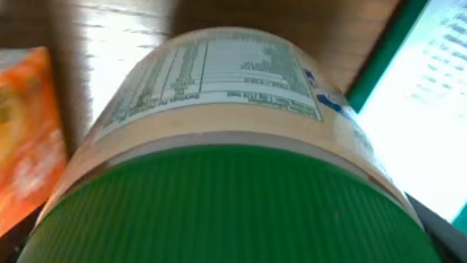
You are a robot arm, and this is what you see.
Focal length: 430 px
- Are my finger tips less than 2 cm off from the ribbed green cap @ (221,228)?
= Nope
